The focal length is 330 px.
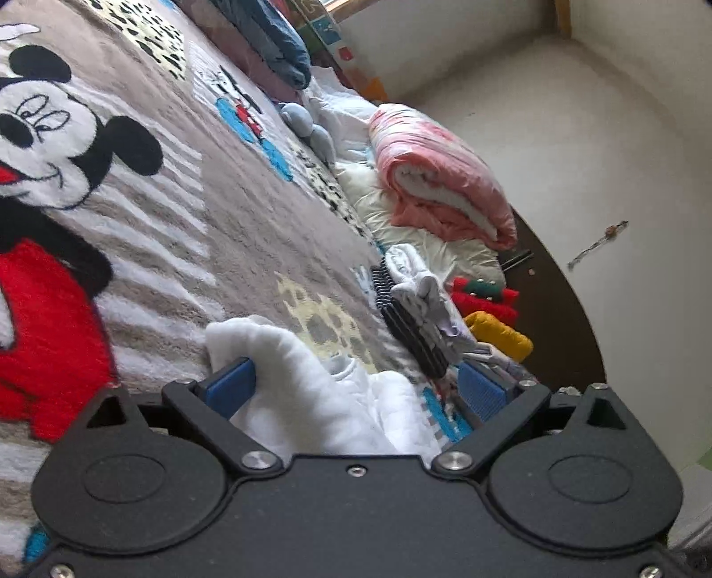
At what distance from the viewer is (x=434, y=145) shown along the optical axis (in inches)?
36.78

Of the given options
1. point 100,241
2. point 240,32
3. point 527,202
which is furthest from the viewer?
point 527,202

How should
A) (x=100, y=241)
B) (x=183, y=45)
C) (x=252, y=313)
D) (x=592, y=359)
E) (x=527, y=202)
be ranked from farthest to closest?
(x=527, y=202) → (x=592, y=359) → (x=183, y=45) → (x=252, y=313) → (x=100, y=241)

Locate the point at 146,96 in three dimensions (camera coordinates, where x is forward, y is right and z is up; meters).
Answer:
(0.214, -0.187, 0.168)

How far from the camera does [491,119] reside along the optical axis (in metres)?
1.49

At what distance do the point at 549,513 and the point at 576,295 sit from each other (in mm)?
1409

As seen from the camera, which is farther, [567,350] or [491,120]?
[491,120]

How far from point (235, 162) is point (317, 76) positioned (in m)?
1.19

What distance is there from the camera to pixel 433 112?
5.360 feet

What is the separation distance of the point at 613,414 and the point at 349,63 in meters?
1.71

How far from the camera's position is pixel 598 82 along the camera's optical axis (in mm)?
1245

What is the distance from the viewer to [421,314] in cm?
52.6

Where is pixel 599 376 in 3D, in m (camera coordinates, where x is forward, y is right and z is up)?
(1.049, 0.971, -0.361)

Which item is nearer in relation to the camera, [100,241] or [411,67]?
[100,241]

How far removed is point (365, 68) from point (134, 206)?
65.94 inches

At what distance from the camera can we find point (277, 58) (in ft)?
2.78

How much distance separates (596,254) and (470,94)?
109.1 centimetres

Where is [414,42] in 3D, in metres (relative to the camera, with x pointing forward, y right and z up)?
(1.387, 0.296, 1.283)

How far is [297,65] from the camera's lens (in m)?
0.91

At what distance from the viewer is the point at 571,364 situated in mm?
1091

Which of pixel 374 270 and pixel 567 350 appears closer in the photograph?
pixel 374 270

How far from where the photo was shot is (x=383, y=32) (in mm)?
1288

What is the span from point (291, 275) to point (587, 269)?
4.453ft
